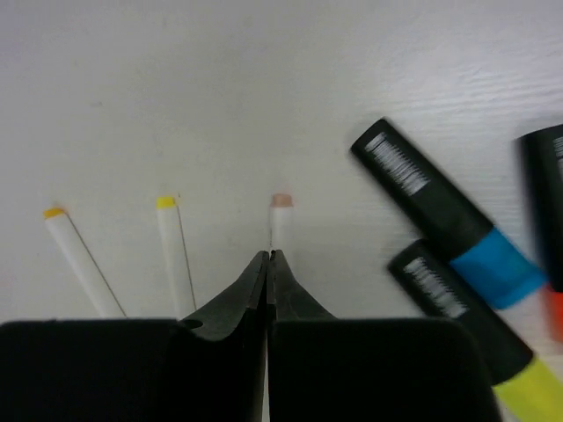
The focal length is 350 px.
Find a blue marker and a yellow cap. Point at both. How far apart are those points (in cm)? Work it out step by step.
Blue marker: at (468, 241), depth ≈ 15.6 cm
Yellow cap: at (532, 395), depth ≈ 15.6 cm
Gap across the image ≈ 7.5 cm
Depth gap = 15.6 - 15.6 = 0.0 cm
Straight-line distance = sqrt(gap across the image^2 + depth gap^2) = sqrt(7.5^2 + 0.0^2) = 7.5 cm
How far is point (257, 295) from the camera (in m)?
0.09
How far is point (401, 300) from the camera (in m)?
0.18
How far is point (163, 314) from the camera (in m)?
0.22
